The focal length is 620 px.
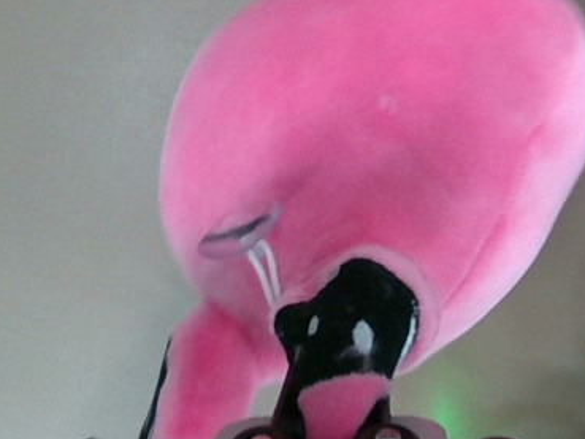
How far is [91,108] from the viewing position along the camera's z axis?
639 millimetres

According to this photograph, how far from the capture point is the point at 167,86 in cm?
60.2

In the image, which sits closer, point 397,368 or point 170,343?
point 397,368

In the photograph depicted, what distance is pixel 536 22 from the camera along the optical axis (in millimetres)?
151

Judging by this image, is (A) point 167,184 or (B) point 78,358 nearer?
(A) point 167,184

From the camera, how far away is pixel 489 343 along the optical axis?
73.1 cm

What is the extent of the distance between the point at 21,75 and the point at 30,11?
73mm

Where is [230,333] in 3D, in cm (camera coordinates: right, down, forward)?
(-1.5, 2.9, 16.5)

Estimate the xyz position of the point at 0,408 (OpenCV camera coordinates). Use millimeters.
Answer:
(-445, 288, 1045)

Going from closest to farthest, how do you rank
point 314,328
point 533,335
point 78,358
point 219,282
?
point 314,328 → point 219,282 → point 533,335 → point 78,358

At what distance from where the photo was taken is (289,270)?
0.154 metres

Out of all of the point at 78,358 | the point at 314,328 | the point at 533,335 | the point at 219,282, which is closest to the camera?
the point at 314,328

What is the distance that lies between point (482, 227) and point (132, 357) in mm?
806

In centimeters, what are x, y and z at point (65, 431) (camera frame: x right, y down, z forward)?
(-35.1, 33.1, 105.3)

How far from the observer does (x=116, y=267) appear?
0.782 metres

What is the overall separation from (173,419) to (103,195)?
0.585 metres

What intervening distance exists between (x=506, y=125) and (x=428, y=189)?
25 mm

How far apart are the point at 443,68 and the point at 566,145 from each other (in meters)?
0.040

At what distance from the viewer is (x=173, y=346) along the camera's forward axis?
0.556 feet

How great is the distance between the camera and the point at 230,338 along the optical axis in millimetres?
165

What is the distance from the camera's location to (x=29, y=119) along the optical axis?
2.185 feet

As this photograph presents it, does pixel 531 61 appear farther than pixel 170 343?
No

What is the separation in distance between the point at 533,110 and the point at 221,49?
0.292ft
